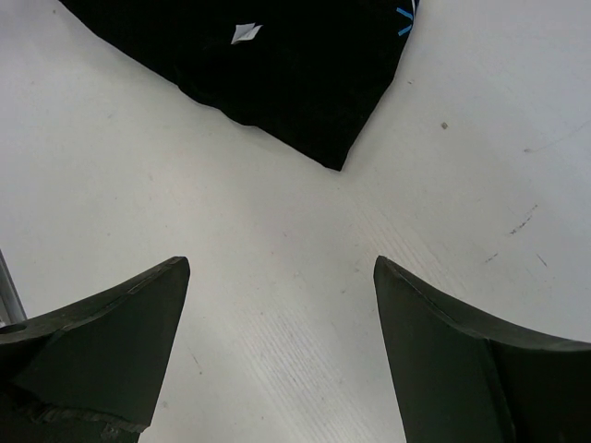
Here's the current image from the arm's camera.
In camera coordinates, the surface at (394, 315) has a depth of 12.3cm.
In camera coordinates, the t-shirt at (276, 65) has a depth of 36.6cm.
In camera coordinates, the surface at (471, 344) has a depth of 7.0cm.
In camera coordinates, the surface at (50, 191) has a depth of 43.3cm.
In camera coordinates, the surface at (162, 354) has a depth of 12.3cm.
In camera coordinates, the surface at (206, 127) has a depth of 39.7cm.
